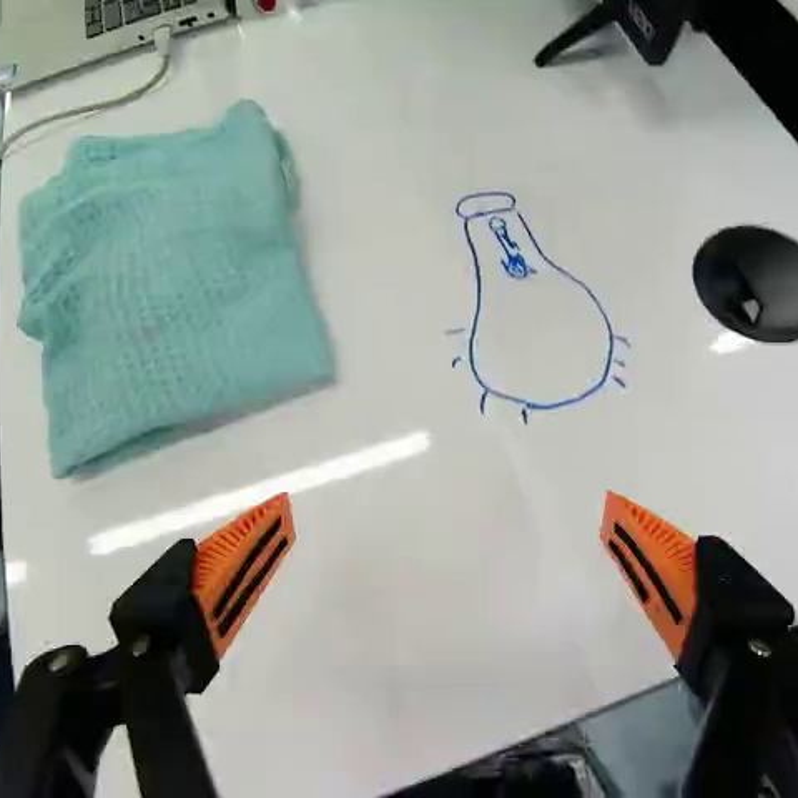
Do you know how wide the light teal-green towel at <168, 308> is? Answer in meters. 0.178 m.
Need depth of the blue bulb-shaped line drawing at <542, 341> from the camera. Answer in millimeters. 256 mm.
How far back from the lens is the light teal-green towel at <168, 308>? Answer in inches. 9.6 in.
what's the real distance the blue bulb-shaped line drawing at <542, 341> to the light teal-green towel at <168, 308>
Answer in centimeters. 23.4 cm.
